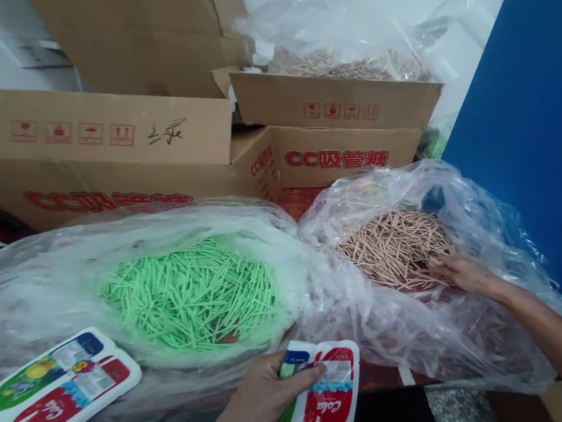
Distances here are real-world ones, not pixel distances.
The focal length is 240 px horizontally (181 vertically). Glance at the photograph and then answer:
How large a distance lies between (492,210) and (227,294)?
544 mm

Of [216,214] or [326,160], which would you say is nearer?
[216,214]

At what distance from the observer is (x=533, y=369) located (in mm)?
249

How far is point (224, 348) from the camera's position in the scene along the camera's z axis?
1.247ft

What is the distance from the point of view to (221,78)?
59.2 centimetres

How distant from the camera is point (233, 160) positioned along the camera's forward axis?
0.450 m

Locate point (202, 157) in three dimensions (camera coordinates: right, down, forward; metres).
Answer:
(-0.121, -0.116, 0.448)

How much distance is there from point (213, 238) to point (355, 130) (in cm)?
48.8

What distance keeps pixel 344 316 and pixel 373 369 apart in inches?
3.97

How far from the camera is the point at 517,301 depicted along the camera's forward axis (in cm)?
25.2

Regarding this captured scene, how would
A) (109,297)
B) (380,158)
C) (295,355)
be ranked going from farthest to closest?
(380,158), (109,297), (295,355)

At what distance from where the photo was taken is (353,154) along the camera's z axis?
67.2 centimetres

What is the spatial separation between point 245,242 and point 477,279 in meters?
0.375

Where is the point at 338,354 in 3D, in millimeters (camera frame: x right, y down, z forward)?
(69, 230, 278)

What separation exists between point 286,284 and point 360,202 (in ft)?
0.923

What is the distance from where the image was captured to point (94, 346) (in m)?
0.431

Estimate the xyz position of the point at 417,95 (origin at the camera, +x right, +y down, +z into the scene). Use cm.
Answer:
(32.6, -37.1, 52.1)

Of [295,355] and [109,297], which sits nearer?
[295,355]

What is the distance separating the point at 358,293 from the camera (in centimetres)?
38.6

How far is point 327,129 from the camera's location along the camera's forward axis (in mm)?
615

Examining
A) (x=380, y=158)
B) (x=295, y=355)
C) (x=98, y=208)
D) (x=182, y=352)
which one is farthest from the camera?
(x=380, y=158)

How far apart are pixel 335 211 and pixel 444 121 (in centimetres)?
48.0

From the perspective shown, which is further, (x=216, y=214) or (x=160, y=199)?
(x=160, y=199)
